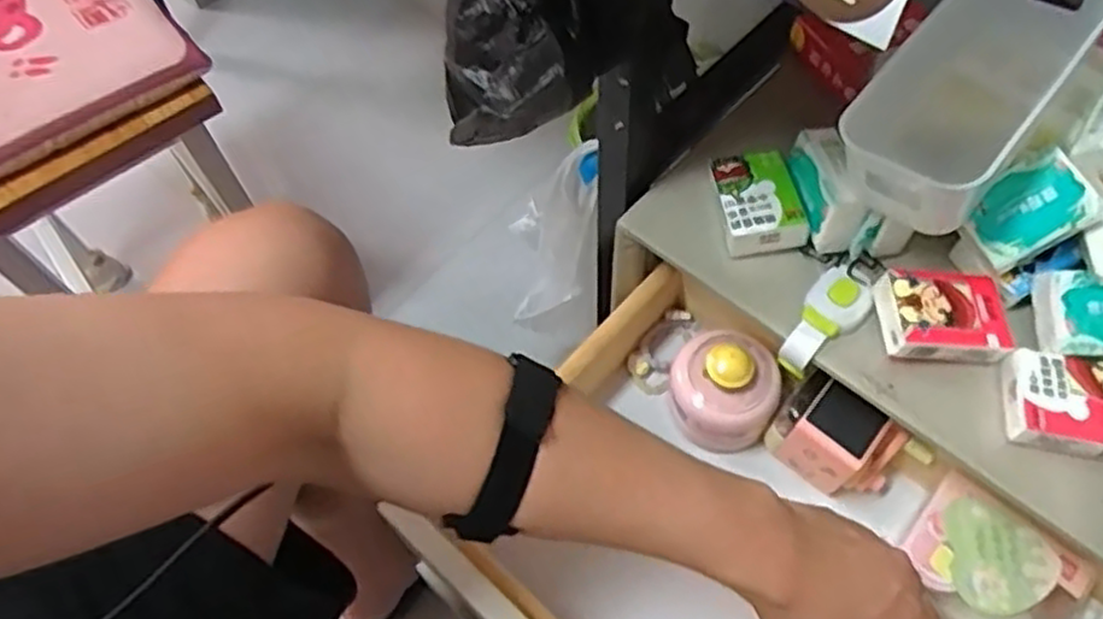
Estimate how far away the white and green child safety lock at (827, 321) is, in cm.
52.0
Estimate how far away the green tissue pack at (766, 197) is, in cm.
55.6
